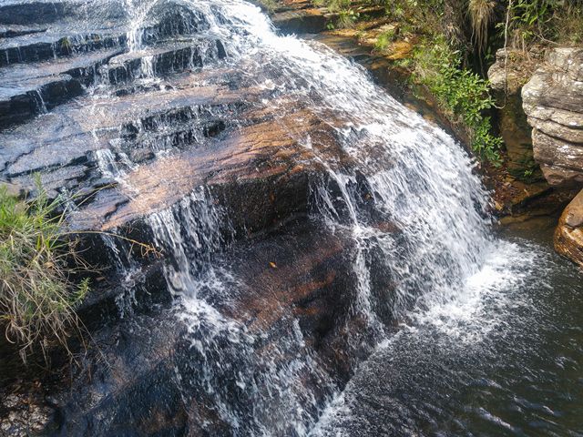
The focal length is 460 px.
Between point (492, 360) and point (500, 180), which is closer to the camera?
point (492, 360)

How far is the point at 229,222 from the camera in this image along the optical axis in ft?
14.9

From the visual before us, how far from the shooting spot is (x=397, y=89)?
23.0ft

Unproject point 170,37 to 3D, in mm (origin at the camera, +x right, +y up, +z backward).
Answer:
(-1900, 2847, -7301)

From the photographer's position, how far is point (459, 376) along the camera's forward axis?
404cm

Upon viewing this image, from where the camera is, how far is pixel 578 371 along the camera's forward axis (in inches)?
159

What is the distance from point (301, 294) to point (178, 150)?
2128mm

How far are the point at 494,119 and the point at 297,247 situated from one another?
3935 millimetres

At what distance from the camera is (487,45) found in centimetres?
672

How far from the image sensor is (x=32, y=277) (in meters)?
3.22

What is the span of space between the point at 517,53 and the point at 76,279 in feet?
19.6

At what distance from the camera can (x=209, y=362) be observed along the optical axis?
368cm

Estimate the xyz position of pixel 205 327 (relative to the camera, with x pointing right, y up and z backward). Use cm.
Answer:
(-71, -90, -383)

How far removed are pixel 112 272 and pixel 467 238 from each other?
4003mm

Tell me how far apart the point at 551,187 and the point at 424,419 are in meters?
4.05

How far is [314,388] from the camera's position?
12.8 ft

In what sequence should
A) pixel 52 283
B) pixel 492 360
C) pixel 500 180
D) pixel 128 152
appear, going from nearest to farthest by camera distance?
1. pixel 52 283
2. pixel 492 360
3. pixel 128 152
4. pixel 500 180

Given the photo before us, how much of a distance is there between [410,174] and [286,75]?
2401mm

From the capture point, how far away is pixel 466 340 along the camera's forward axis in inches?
173

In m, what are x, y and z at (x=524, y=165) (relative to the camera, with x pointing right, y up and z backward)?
(3.21, 0.74, -6.40)

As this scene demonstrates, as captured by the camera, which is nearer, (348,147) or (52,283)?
(52,283)

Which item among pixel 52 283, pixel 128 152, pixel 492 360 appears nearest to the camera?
pixel 52 283

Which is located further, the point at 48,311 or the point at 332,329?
the point at 332,329
